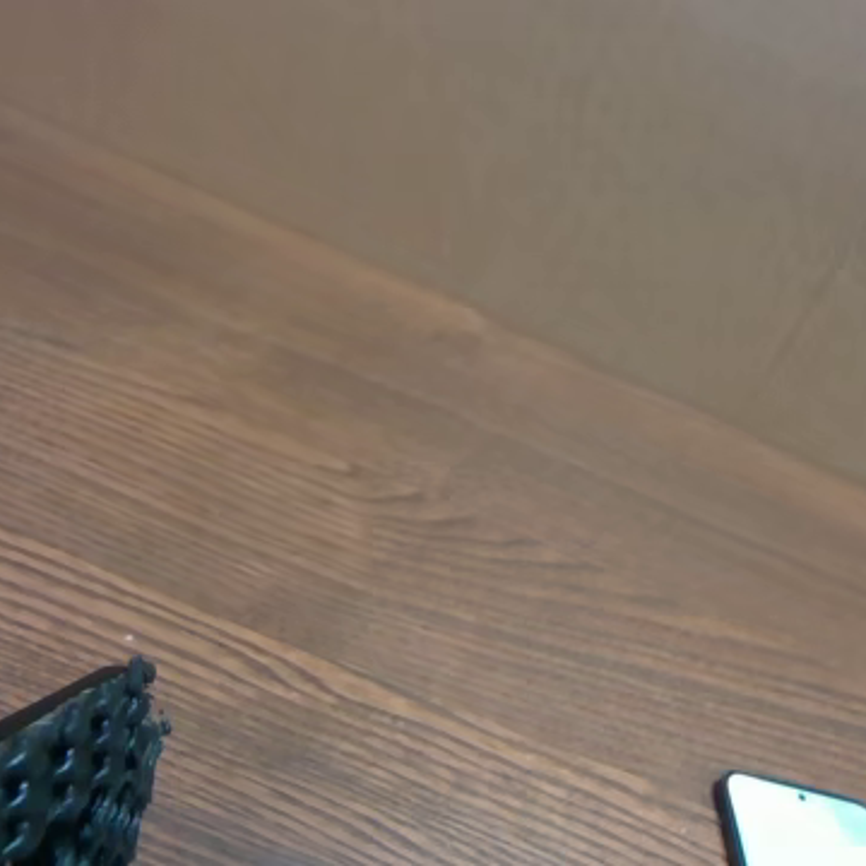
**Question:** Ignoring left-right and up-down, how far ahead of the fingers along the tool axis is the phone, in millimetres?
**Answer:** 140

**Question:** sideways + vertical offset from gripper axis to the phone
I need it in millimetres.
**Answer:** 108 to the right, then 206 down

